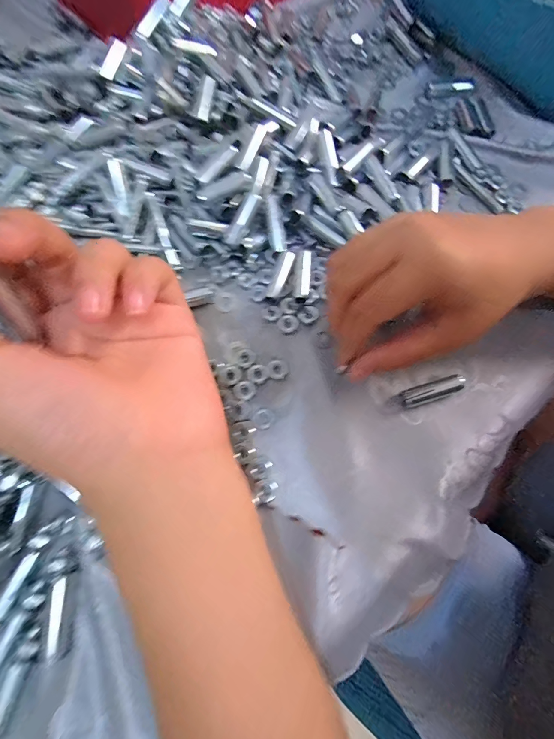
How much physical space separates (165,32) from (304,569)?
408 mm

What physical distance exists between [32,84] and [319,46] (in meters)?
0.264

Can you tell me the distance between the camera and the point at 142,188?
0.251 meters

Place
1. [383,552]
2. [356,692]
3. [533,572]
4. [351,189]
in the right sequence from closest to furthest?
[383,552], [351,189], [533,572], [356,692]

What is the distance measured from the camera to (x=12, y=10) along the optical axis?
1.139 feet

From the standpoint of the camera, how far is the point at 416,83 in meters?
0.313

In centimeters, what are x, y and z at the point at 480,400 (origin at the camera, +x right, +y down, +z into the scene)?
(13.6, 2.1, 22.5)

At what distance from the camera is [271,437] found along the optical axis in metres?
0.218

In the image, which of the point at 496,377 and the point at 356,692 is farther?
the point at 356,692

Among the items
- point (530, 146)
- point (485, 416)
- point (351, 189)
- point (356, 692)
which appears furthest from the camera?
point (356, 692)

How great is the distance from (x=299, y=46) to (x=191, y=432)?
0.374m

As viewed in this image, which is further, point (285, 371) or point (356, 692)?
point (356, 692)

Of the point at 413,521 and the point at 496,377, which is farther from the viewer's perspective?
the point at 496,377

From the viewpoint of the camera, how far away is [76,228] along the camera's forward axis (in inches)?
9.10

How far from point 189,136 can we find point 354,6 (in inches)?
9.81

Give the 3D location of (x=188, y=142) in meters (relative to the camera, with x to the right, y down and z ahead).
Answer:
(-0.069, -0.176, 0.262)

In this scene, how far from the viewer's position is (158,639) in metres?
0.125

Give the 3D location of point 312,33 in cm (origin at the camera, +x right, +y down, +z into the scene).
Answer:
(3.5, -32.5, 32.6)

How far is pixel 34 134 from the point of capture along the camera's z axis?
10.85 inches

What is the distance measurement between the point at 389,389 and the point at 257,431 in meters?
0.093

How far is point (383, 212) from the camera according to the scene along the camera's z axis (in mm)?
240

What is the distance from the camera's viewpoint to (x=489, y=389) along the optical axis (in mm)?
226

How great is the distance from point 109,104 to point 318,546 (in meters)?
0.363
